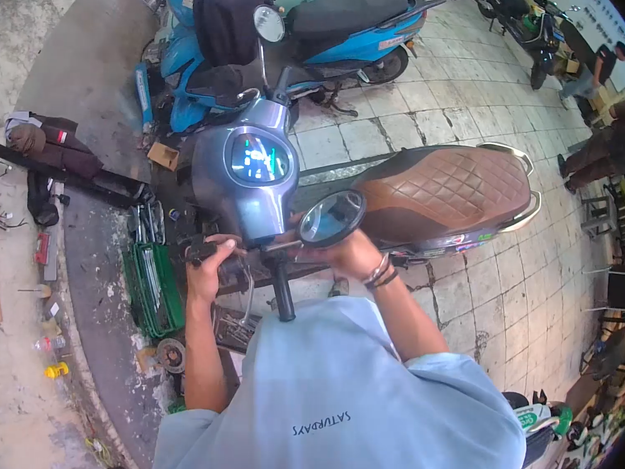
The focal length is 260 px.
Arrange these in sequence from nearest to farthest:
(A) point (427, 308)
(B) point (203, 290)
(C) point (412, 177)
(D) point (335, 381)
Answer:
(D) point (335, 381) < (B) point (203, 290) < (C) point (412, 177) < (A) point (427, 308)

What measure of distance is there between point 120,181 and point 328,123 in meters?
1.520

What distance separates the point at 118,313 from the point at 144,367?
0.395 m

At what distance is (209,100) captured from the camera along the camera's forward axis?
1.179 meters

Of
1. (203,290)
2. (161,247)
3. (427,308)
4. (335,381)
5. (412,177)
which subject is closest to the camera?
(335,381)

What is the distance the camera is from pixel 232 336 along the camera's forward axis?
1467mm

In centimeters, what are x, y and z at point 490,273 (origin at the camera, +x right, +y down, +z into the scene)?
(130.4, 28.9, 151.4)

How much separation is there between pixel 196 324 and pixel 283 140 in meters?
0.421

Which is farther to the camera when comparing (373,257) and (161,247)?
(161,247)

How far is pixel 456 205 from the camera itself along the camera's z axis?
0.762m

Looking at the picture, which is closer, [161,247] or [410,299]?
[410,299]

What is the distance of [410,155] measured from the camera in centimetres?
88.4

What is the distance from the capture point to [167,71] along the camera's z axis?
966 millimetres

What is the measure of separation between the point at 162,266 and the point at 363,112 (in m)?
1.691

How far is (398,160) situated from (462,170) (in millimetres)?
245

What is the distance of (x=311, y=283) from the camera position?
1499 millimetres

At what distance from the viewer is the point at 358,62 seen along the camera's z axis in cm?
118.5

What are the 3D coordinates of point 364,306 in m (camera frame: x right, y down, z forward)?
(0.118, 0.163, 0.553)

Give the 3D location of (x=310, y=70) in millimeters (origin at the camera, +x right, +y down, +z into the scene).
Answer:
(6, -890, 1182)

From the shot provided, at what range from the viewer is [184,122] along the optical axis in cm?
133.2

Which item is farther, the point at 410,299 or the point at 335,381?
the point at 410,299

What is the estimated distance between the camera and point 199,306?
15.27 inches

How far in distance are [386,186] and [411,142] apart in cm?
103.3
